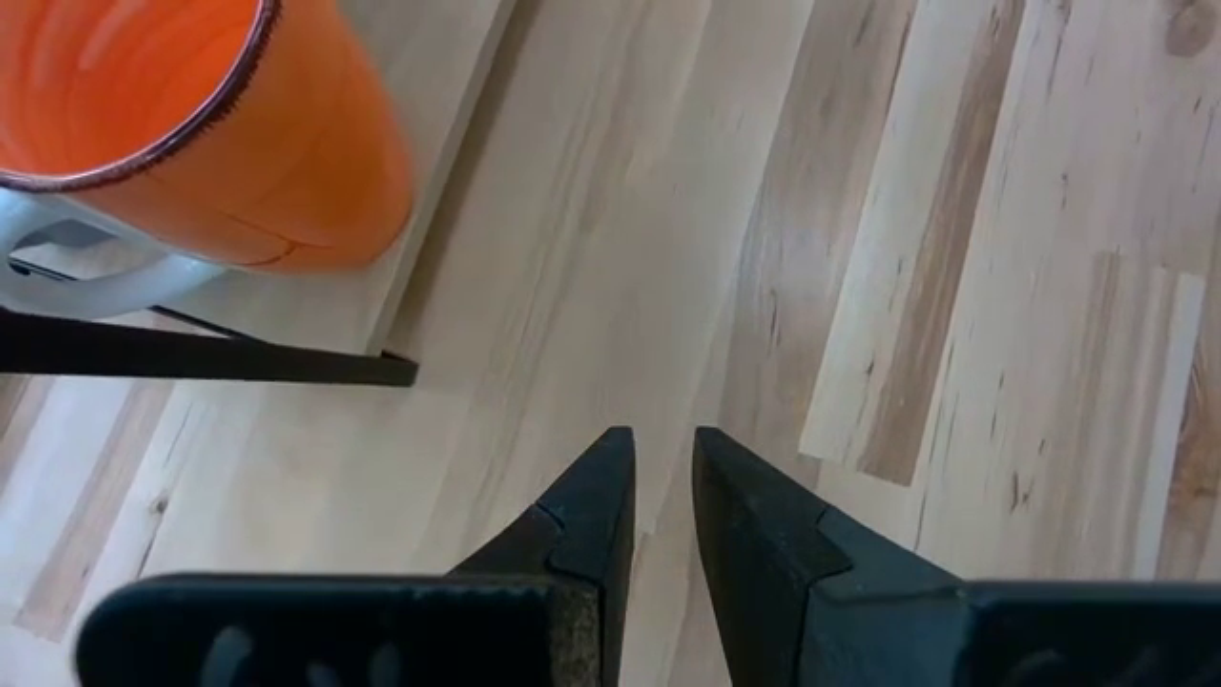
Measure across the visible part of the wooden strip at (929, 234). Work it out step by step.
Actual size ≈ 4.1 cm
Edge pixels: (867, 219), (967, 243)
Size in the image = √((967 − 867)² + (243 − 219)²) = 103 px
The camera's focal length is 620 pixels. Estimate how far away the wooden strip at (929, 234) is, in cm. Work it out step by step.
Distance from the camera = focal length × actual size / size in the image = 620 × 4.1 / 103 = 24.7 cm
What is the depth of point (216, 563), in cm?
25.4
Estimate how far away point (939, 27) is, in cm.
26.8
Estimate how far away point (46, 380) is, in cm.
27.6
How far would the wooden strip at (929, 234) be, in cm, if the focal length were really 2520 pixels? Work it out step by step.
Distance from the camera = focal length × actual size / size in the image = 2520 × 4.1 / 103 = 100.3 cm
